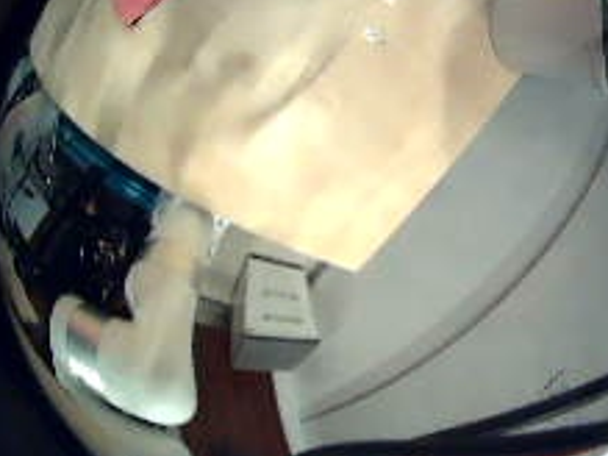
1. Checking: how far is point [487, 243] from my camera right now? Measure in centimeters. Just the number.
54.3
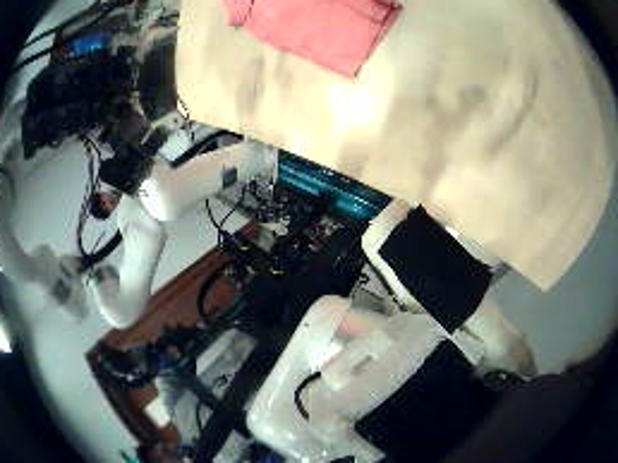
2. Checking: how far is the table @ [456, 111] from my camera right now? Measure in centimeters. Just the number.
17.3
